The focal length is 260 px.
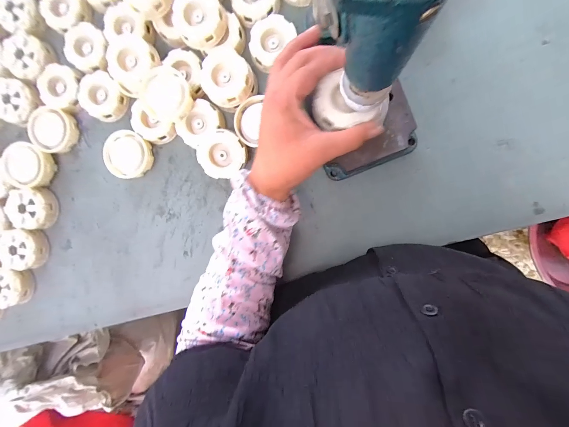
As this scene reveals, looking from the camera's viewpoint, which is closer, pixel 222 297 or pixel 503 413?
pixel 503 413

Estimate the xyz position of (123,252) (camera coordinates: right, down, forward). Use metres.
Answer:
(-0.236, 0.057, 0.378)

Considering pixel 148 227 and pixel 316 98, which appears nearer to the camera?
pixel 316 98

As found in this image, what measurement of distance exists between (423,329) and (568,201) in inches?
11.31

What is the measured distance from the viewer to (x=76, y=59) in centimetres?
36.1

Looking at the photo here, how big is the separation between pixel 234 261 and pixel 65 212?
306mm

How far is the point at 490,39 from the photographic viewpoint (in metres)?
0.311

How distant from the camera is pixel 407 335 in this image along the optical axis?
7.25 inches

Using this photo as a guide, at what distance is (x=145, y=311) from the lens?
1.248 feet

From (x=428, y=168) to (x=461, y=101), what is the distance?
8.9 centimetres

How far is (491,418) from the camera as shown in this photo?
0.148 metres

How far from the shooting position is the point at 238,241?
266 millimetres

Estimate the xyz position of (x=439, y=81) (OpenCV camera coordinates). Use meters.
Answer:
(0.191, -0.163, 0.319)

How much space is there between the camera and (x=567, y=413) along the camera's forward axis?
0.444 feet

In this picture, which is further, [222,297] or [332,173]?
[332,173]

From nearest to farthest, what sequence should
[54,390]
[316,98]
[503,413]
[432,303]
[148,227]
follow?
[503,413]
[432,303]
[316,98]
[148,227]
[54,390]

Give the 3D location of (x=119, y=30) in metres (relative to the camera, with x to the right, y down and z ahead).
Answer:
(-0.224, -0.248, 0.349)

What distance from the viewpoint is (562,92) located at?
301 mm

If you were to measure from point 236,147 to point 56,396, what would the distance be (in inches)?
21.54

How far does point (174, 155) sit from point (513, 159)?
0.439 meters

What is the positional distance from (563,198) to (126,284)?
585mm

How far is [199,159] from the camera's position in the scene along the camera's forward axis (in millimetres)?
331

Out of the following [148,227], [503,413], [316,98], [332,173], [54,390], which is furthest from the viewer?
[54,390]
